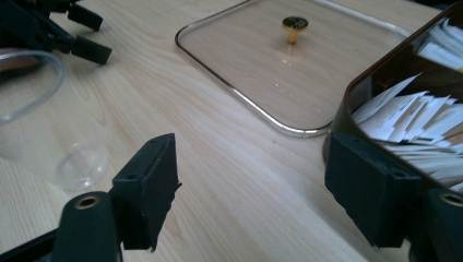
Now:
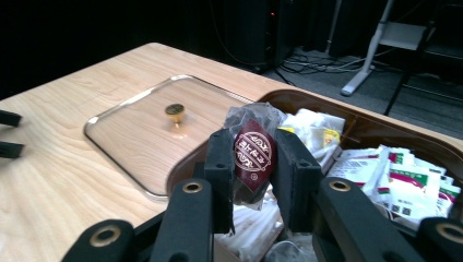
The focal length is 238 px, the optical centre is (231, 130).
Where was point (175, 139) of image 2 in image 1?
[292, 62]
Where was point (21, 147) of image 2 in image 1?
[109, 52]
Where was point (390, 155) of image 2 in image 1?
out of view
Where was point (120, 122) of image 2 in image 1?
[217, 37]
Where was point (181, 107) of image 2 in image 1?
[304, 21]
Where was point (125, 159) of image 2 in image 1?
[232, 80]
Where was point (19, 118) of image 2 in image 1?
[100, 20]
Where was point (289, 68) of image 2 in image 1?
hidden
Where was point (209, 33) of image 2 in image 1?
out of view
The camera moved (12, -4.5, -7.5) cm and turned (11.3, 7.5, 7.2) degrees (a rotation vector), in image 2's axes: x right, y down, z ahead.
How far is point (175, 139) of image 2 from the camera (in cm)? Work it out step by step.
Same point in image 1: (292, 62)
Lens distortion: small
With the camera's turn undone = (292, 62) rotated by (-11.3, -7.5, -7.2) degrees = (253, 107)
Disparity in x = 253 - 175 = 78 px
Pixels from centre = 253 - 231 = 22 px
Depth = (focal length * move right - pixels from centre * move ahead) / disparity = (238 * 12 - 22 * (-7.5)) / 78 = (2856 - (-165)) / 78 = 3021 / 78 = 38.7 cm
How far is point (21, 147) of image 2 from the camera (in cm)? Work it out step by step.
Same point in image 1: (109, 52)
Lens distortion: small
With the camera's turn undone = (109, 52) rotated by (-11.3, -7.5, -7.2) degrees = (66, 115)
Disparity in x = 66 - 21 = 45 px
Pixels from centre = 66 - 231 = -165 px
Depth = (focal length * move right - pixels from centre * move ahead) / disparity = (238 * 12 - (-165) * (-7.5)) / 45 = (2856 - 1237.5) / 45 = 1618.5 / 45 = 36.0 cm
